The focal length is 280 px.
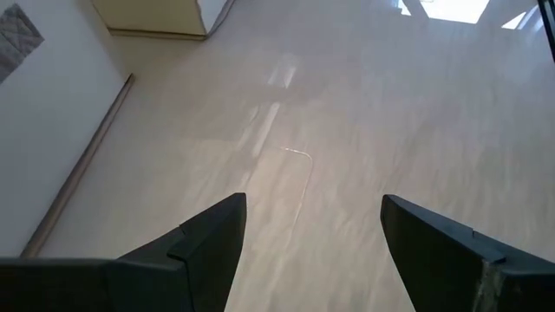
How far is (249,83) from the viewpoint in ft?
1.01

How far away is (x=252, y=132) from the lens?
270 millimetres

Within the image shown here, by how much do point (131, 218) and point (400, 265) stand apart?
211mm

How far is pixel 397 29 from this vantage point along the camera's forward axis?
13.85 inches

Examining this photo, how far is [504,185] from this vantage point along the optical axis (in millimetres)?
231

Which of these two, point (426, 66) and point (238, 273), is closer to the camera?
point (238, 273)

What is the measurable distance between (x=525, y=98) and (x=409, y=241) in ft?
0.98

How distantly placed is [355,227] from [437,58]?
23.2 cm

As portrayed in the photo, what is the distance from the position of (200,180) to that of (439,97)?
250 mm

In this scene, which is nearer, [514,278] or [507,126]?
[514,278]

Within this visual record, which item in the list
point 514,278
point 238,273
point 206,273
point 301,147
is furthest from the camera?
point 301,147

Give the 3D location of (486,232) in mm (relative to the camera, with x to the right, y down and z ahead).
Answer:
(157, 56, 210)

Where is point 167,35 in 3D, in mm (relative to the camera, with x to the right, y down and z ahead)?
(-142, -157, 353)

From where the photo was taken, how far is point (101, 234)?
0.22 m

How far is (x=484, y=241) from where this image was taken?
67 mm

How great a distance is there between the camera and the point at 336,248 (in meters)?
0.21

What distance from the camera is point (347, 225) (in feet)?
0.71

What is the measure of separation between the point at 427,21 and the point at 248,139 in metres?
0.29

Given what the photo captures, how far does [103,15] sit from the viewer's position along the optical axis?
34.9 centimetres

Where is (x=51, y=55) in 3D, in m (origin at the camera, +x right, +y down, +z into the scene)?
(-0.178, -0.080, 0.217)

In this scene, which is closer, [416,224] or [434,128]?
[416,224]

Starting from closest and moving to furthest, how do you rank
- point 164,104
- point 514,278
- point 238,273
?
point 514,278, point 238,273, point 164,104
